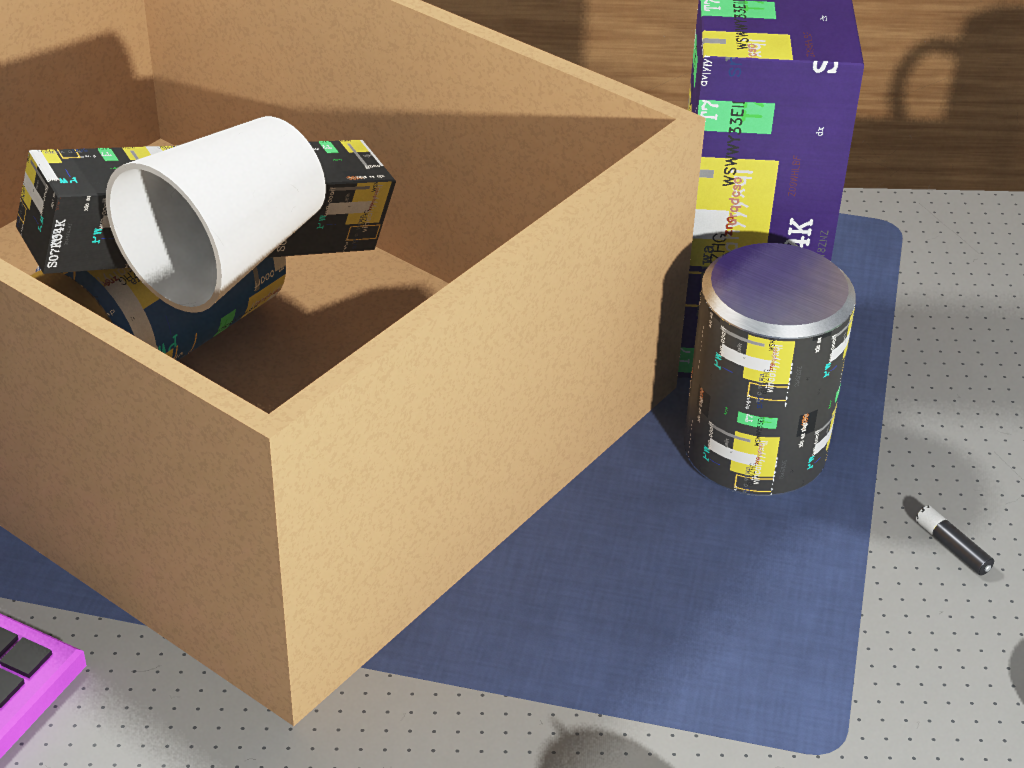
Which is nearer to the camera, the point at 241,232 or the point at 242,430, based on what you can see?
the point at 242,430

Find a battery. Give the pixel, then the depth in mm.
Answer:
(955, 540), 879 mm

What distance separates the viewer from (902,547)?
2.913 ft

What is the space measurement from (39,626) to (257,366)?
204 millimetres

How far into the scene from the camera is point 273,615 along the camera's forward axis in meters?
0.754

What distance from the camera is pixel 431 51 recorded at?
950 millimetres

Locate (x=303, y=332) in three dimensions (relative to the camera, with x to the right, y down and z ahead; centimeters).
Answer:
(-11.6, -2.9, 100.1)

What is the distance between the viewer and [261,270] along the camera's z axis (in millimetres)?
967

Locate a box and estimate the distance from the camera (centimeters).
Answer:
(769, 129), 87.9 centimeters

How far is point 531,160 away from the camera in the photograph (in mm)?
944

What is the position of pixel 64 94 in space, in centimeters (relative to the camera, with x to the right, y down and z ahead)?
(-26.4, -17.1, 106.5)

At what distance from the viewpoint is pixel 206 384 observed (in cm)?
70.7

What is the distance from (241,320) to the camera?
1.008 m

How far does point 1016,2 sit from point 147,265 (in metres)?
0.784

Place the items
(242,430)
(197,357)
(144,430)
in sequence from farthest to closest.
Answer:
(197,357) → (144,430) → (242,430)

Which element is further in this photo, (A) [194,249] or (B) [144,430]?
(A) [194,249]

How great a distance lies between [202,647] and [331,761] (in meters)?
0.082

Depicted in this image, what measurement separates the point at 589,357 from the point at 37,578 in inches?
11.19

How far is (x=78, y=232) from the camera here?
0.862m
